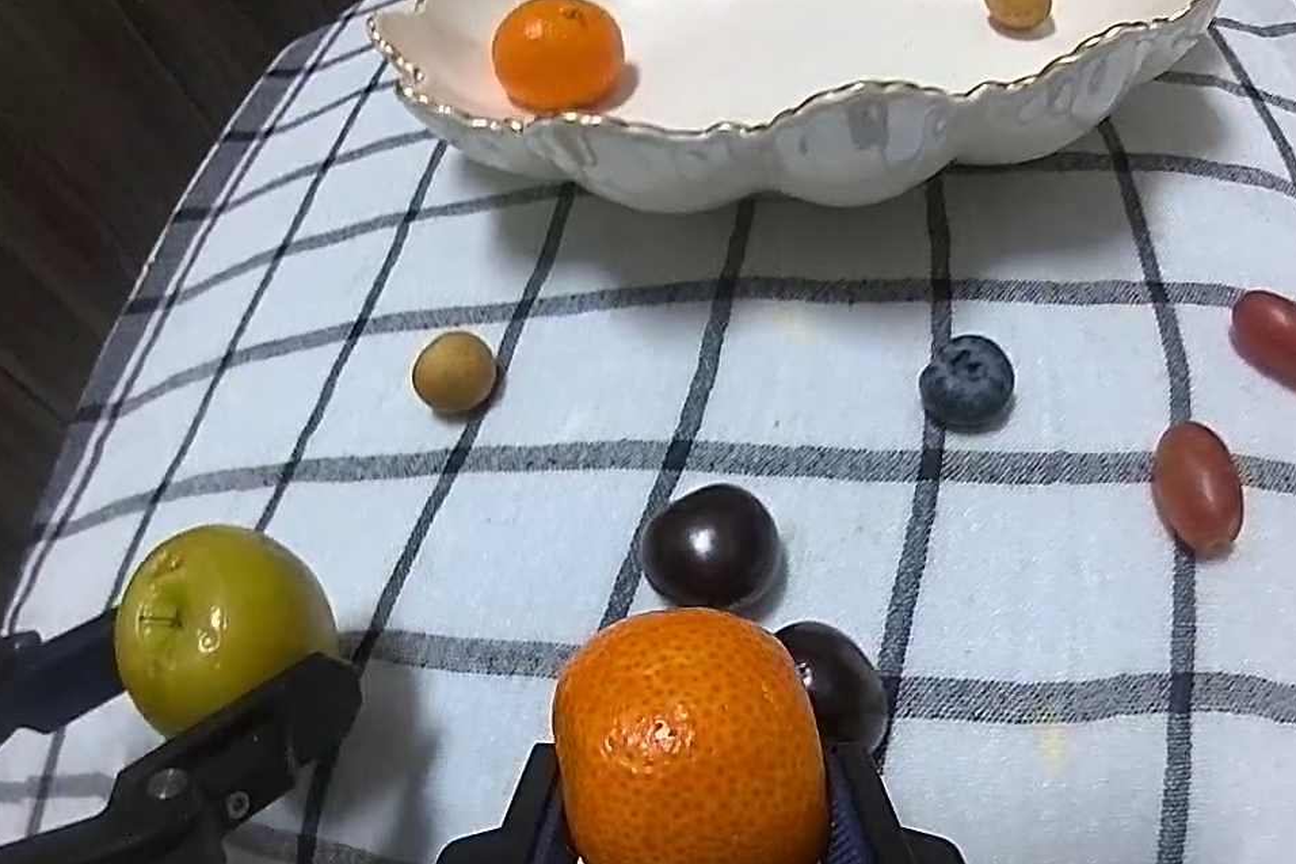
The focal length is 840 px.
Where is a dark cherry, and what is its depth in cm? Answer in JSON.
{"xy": [843, 680], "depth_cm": 14.5}
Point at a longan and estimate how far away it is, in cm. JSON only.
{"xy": [453, 370], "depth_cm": 21.3}
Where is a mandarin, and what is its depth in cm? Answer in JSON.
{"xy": [687, 761], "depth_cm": 9.6}
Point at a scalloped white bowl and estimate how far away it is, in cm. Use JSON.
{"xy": [823, 151], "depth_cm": 16.6}
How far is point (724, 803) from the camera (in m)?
0.096
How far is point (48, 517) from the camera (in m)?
0.254
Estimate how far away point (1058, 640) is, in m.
0.158
